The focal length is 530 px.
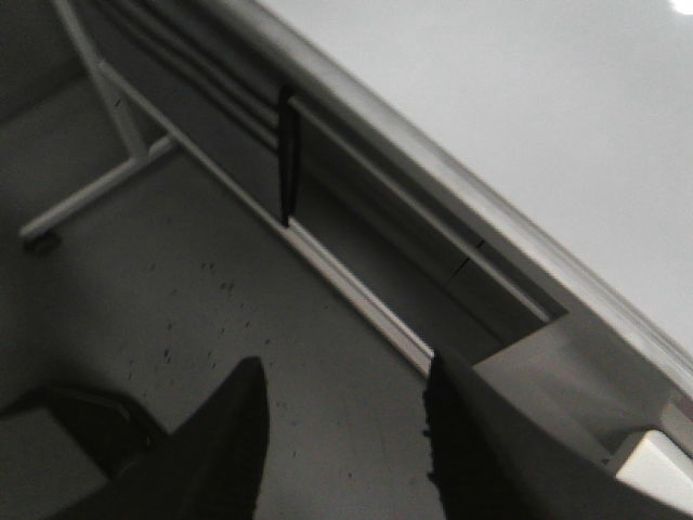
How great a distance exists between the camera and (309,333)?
110.7cm

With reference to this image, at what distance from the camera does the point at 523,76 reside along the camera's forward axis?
29.4 centimetres

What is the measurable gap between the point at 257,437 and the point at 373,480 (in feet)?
3.273

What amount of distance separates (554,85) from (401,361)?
0.879 metres

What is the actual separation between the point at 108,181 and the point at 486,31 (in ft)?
3.314

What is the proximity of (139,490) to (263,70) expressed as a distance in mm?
467

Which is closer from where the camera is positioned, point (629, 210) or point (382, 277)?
point (629, 210)

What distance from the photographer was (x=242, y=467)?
0.293ft

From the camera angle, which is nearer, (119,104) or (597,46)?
(597,46)

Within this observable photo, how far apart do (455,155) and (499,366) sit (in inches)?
11.06

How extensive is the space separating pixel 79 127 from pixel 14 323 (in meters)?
0.470

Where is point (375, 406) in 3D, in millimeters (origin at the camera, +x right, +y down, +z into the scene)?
(49, 317, 1064)

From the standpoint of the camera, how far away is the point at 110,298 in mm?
1093

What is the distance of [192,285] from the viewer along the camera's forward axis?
112.1cm

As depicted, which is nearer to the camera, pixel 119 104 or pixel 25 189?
pixel 119 104

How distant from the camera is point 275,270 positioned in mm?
1152

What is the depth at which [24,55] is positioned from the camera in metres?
1.123

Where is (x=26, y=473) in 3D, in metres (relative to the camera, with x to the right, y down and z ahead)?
(-0.407, 0.283, 0.670)

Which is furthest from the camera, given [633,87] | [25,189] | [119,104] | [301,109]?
[25,189]

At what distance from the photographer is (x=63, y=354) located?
1037mm

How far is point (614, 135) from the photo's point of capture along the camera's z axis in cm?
28.0

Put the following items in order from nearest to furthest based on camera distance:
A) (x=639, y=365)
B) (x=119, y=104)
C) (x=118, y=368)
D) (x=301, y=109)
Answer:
(x=639, y=365) < (x=301, y=109) < (x=119, y=104) < (x=118, y=368)

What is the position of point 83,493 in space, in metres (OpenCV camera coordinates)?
(-0.364, 0.334, 0.730)
